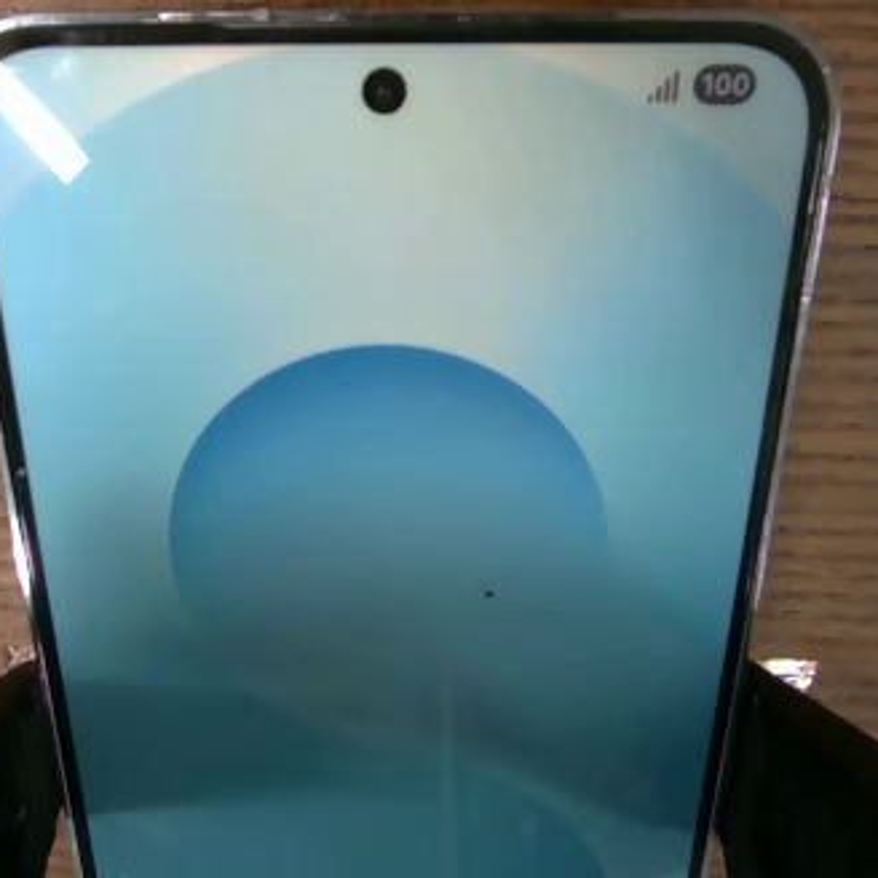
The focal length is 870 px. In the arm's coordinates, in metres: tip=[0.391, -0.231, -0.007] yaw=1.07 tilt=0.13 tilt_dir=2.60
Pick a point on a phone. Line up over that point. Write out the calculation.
Phone: pixel (397, 252)
Going straight down, the gripper lands at: (386, 705)
Error right in the picture ≈ 0.000 m
Error up in the picture ≈ 0.051 m
Picture right, in the arm's axes = (cos(yaw), sin(yaw)) = (cos(1.07), sin(1.07)) = (0.480, 0.877)
Picture up, in the arm's axes = (-sin(yaw), cos(yaw)) = (-0.877, 0.480)
Move = error right · picture right + error up · picture up = 0.000 · (0.480, 0.877) + 0.051 · (-0.877, 0.480) = (-0.045, 0.024) m
Goal = tip + move = (0.391, -0.231) + (-0.045, 0.024) = (0.346, -0.207) m
Distance to move = √((-0.045)² + 0.024²) = 0.051 m
Lined up before moving (within 0.02 m)? 0.051 ≥ 0.02, so no
